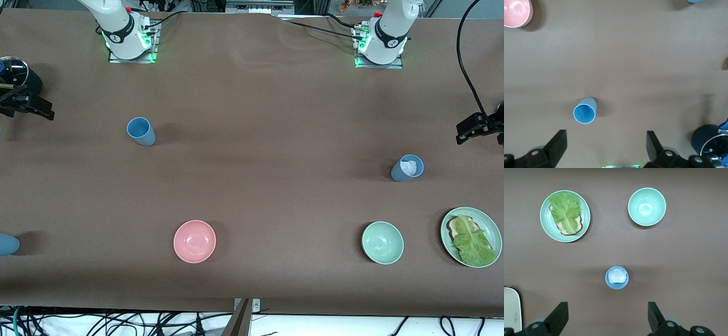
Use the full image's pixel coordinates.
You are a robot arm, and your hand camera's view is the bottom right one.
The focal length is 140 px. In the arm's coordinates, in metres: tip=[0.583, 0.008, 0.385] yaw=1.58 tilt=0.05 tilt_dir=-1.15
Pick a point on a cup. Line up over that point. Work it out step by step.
Cup: at (617, 277)
Going straight down, the gripper lands at: (619, 258)
Error right in the picture: about -0.007 m
Error up in the picture: about -0.060 m
Picture right, in the arm's axes = (cos(yaw), sin(yaw)) = (cos(1.58), sin(1.58)) = (-0.009, 1.000)
Picture up, in the arm's axes = (-sin(yaw), cos(yaw)) = (-1.000, -0.009)
Move = error right * picture right + error up * picture up = -0.007 * (-0.009, 1.000) + (-0.060) * (-1.000, -0.009) = (0.060, -0.006) m
New position = tip + move = (0.583, 0.008) + (0.060, -0.006) = (0.643, 0.002) m
Distance to move = sqrt(0.060^2 + (-0.006)^2) = 0.060 m
Lined up already (within 0.02 m)? 0.060 >= 0.02, so no
